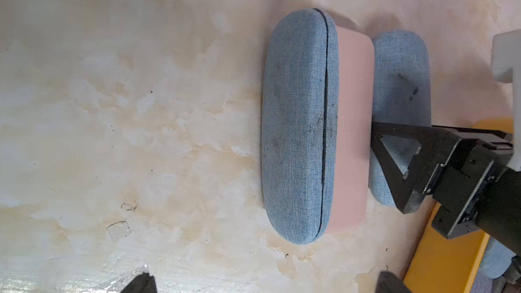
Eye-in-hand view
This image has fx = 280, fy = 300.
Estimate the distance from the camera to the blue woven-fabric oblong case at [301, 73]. 19 centimetres
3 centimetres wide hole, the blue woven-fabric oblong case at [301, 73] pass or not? nope
